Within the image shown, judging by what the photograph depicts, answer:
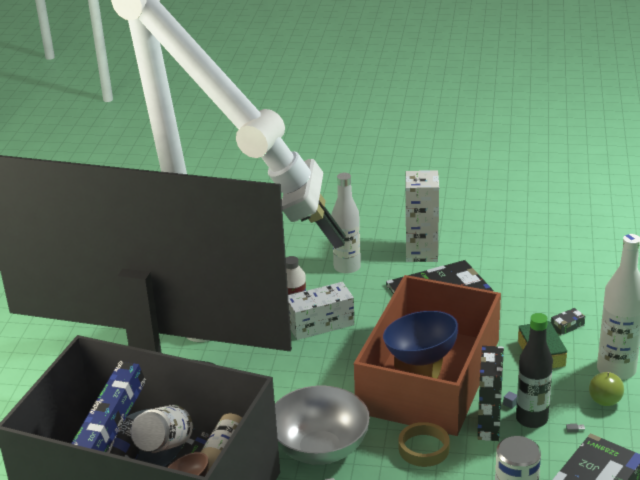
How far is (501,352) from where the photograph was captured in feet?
7.183

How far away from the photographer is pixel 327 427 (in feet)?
7.407

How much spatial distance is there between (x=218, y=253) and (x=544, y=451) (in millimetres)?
686

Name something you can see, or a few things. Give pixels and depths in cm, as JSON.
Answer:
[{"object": "monitor", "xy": [145, 252], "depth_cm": 220.5}, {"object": "box", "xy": [321, 310], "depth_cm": 247.6}]

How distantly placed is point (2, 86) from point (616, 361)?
6.779 feet

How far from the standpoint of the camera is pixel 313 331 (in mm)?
2496

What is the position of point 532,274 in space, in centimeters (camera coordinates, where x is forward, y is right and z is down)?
(265.6, 46.4, 7.5)

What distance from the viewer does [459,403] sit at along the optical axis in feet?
7.209

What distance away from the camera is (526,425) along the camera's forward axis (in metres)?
2.243

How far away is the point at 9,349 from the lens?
250.6 cm

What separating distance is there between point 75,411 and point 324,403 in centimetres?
45.7

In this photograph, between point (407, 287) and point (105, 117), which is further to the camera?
point (105, 117)

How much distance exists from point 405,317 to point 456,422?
23.8cm

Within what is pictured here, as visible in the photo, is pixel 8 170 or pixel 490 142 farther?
pixel 490 142

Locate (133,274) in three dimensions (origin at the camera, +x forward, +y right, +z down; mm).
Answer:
(2220, -341, 63)

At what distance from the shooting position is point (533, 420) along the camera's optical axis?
223.2 cm

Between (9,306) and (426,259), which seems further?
(426,259)

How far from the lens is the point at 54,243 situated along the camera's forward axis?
225.1 centimetres
